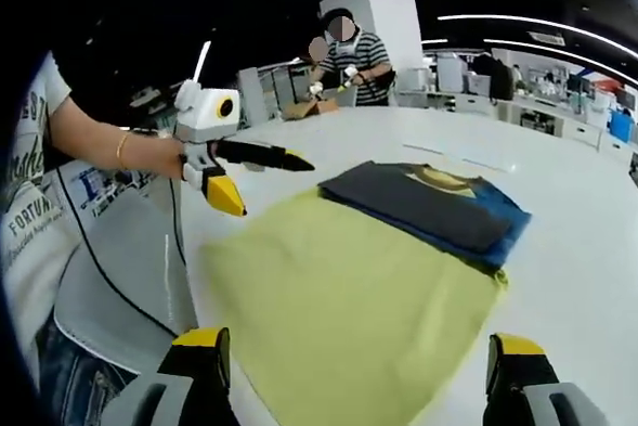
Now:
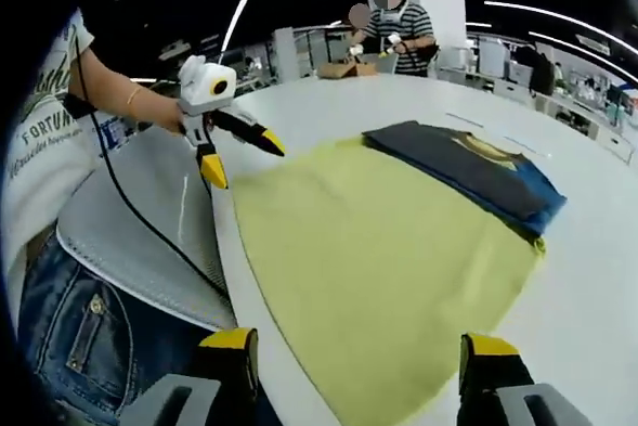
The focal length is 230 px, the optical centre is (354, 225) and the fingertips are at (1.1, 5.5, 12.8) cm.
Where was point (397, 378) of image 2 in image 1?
out of view
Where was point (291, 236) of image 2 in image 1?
[256, 305]
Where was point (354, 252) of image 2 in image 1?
[313, 314]
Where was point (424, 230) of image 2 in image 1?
[377, 284]
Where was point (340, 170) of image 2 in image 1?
[297, 229]
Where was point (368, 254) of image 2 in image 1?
[326, 315]
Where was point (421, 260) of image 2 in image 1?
[376, 316]
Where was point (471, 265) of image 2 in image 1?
[427, 312]
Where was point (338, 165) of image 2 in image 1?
[295, 223]
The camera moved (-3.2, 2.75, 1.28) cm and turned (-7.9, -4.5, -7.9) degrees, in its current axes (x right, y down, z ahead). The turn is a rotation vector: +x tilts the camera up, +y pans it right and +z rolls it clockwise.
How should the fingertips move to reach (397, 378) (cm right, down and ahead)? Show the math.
Match in image 1: out of view, so can't triangulate
Depth ≈ 12.6 cm
Right of the camera ≈ 2.8 cm
Down from the camera ≈ 10.1 cm
Offset = (right, down, depth) - fingertips = (2.8, 10.1, 12.6) - (1.1, 5.5, 12.8) = (1.7, 4.6, -0.2) cm
Between the fingers? no
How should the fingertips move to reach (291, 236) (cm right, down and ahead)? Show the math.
Match in image 1: (256, 305)
Lens distortion: too large to triangulate
Depth ≈ 23.3 cm
Right of the camera ≈ -6.6 cm
Down from the camera ≈ 1.1 cm
Offset = (right, down, depth) - fingertips = (-6.6, 1.1, 23.3) - (1.1, 5.5, 12.8) = (-7.7, -4.4, 10.5) cm
Between the fingers? no
